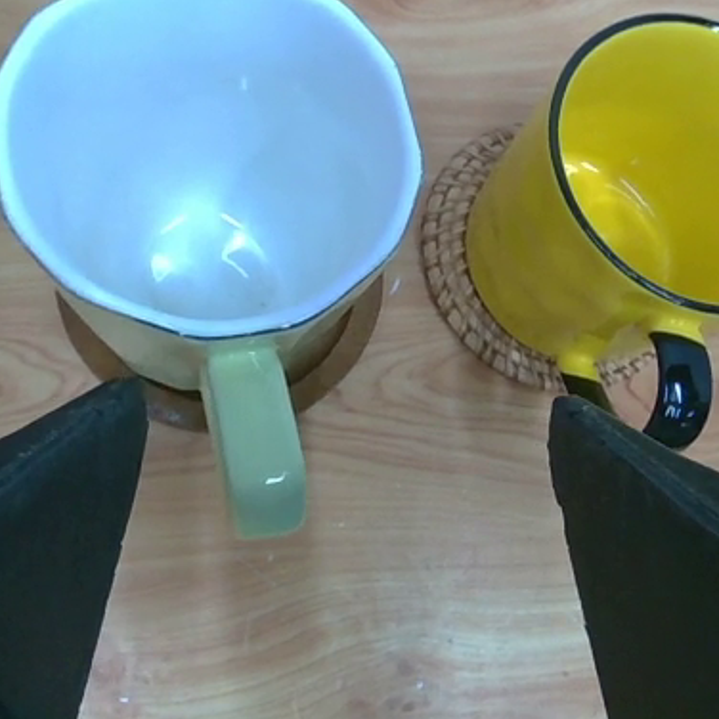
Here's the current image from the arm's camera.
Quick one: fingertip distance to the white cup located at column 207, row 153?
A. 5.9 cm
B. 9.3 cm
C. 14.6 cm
B.
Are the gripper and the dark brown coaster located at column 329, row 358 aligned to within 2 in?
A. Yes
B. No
B.
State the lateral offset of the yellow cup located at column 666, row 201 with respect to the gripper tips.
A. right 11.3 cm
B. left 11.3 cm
A.
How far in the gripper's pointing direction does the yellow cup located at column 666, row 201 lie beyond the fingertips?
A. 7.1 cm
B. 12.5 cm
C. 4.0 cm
B.
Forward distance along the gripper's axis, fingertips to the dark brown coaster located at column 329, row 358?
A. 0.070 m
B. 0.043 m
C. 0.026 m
A.
